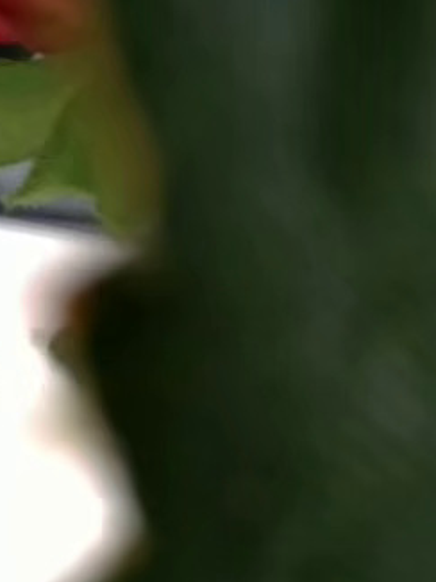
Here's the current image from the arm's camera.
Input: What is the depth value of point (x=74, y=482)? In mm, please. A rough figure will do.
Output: 426 millimeters
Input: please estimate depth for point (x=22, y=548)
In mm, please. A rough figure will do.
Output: 380 millimeters
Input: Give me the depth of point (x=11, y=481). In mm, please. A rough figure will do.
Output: 400 millimeters
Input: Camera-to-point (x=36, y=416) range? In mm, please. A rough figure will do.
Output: 436 millimeters
